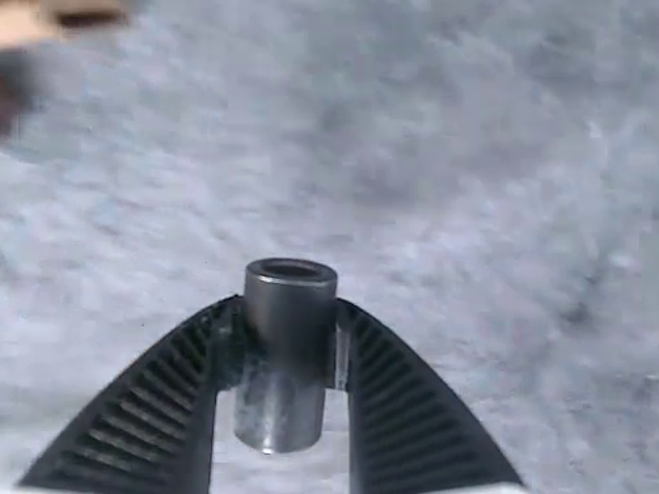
<question>the depth at the black sleeve at (x=287, y=346), in cm?</question>
<answer>11.2 centimeters</answer>
<question>Of the spot at pixel (x=443, y=353) and the spot at pixel (x=29, y=83), which has the smaller depth?</question>
<answer>the spot at pixel (x=29, y=83)</answer>
<question>What's the depth to the spot at pixel (x=37, y=290), in cm?</question>
<answer>16.8 centimeters</answer>
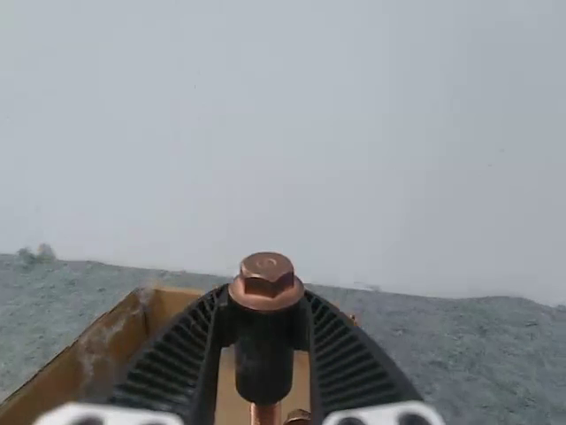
<question>the depth at the black sleeve at (x=263, y=353), in cm?</question>
<answer>11.7 centimeters</answer>
<question>Of the spot at pixel (x=95, y=147) and the spot at pixel (x=537, y=65), which has the smaller depth?</question>
<answer>the spot at pixel (x=537, y=65)</answer>
<question>What's the depth to the spot at pixel (x=294, y=55), in cm?</question>
<answer>36.5 centimeters</answer>
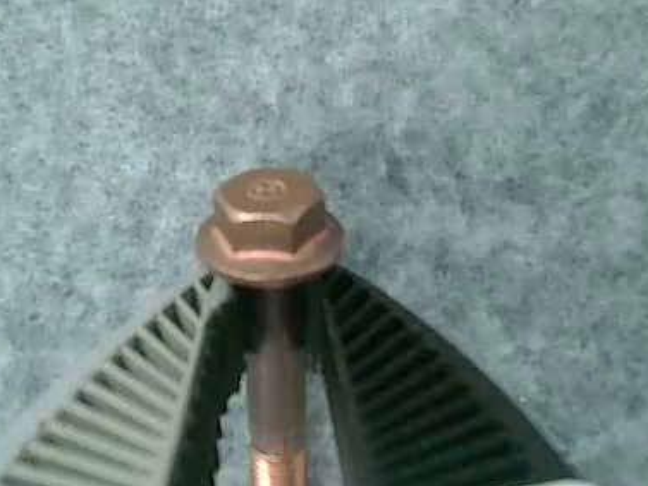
<question>the depth at the spot at pixel (x=586, y=52), in cm?</question>
<answer>14.6 centimeters</answer>
<question>Of the spot at pixel (x=566, y=217) and the copper bolt at (x=274, y=232), which has the smaller depth?</question>
<answer>the copper bolt at (x=274, y=232)</answer>
<question>What's the depth to the spot at pixel (x=146, y=402), in cm?</question>
<answer>9.7 centimeters</answer>
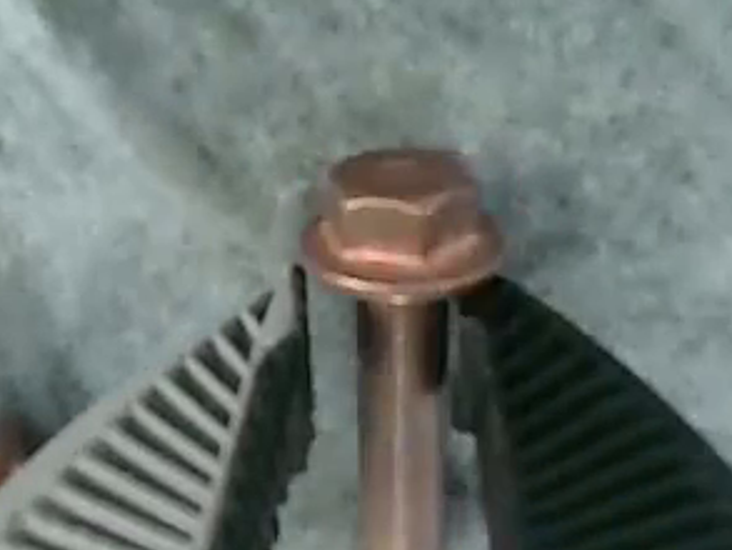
<question>the depth at the copper bolt at (x=400, y=428), in cm?</question>
<answer>12.0 centimeters</answer>
<question>Of the spot at pixel (x=96, y=331) and the spot at pixel (x=228, y=443), which has the smaller depth?</question>
<answer>the spot at pixel (x=228, y=443)</answer>
<question>What's the depth to the spot at pixel (x=143, y=431), in cm?</question>
<answer>10.4 centimeters</answer>
